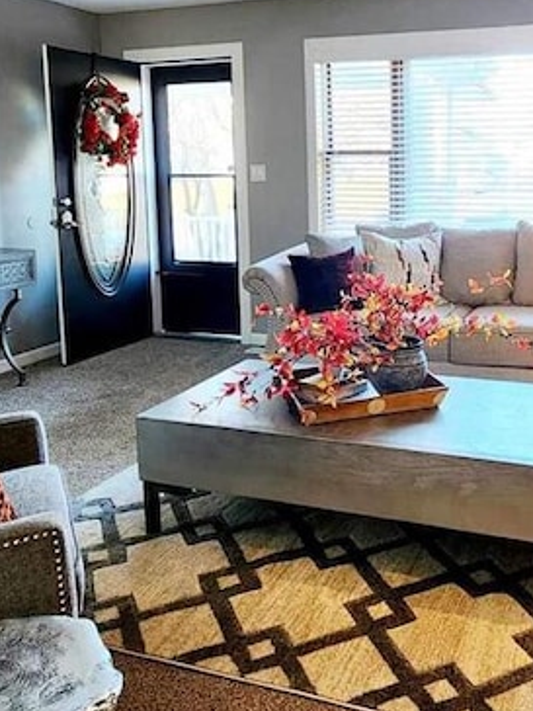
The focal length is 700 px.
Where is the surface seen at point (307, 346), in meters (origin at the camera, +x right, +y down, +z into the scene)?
(0.16, -0.05, 2.44)

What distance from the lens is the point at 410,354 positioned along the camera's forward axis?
8.35 ft

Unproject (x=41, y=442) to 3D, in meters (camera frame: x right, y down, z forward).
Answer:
(-0.66, 0.24, 2.40)

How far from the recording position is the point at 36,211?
5294 millimetres

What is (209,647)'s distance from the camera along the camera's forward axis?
2181 millimetres

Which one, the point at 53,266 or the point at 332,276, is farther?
the point at 53,266

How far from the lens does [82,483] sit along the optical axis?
3.29 metres

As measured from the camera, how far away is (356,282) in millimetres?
2498

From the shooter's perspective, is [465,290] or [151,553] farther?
[465,290]

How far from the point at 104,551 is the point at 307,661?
0.96 metres

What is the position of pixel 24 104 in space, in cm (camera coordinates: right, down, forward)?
(-164, -179, 504)

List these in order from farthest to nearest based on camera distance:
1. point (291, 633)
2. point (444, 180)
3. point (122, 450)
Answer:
point (444, 180), point (122, 450), point (291, 633)

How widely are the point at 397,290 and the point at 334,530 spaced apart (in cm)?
92

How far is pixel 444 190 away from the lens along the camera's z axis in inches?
179

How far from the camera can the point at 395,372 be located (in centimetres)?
256

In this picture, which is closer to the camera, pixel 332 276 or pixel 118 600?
pixel 118 600

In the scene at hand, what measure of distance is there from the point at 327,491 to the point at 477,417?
1.85 ft

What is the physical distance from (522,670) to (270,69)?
4.26m

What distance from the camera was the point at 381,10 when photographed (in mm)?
4416

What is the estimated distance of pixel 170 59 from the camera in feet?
17.5

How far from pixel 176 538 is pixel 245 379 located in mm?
604

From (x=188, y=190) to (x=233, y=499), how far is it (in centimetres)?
331

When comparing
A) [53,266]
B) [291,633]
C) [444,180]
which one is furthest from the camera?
[53,266]
